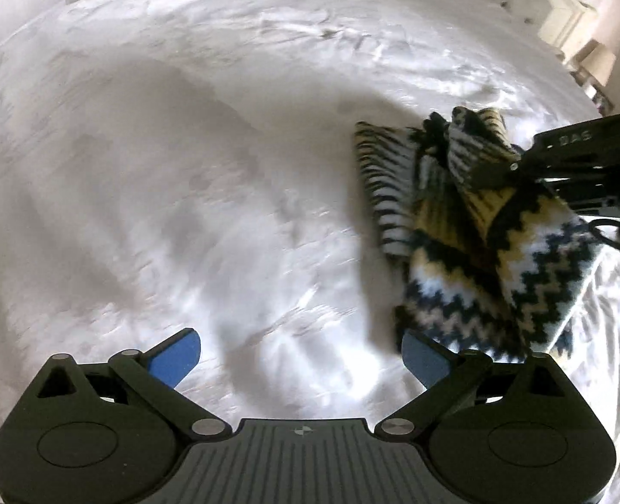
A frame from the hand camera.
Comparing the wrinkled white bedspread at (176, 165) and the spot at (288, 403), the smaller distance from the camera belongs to the spot at (288, 403).
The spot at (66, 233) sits 16 cm from the camera.
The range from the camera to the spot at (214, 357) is 17 cm.
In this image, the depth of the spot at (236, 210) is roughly 21 cm.
